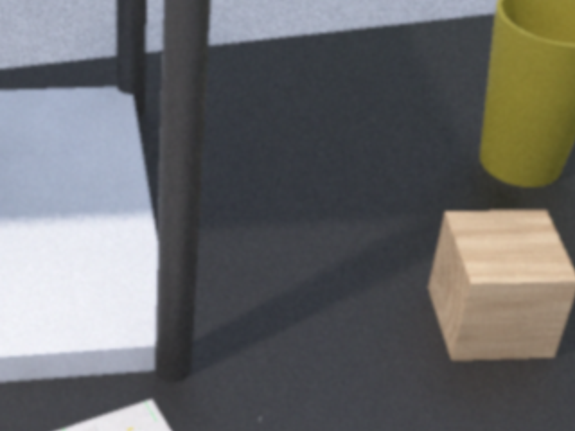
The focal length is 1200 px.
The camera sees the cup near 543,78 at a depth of 68 cm.
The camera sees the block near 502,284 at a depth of 58 cm.
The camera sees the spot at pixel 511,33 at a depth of 67 cm.
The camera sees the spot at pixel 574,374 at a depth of 61 cm.
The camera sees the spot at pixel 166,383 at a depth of 58 cm.
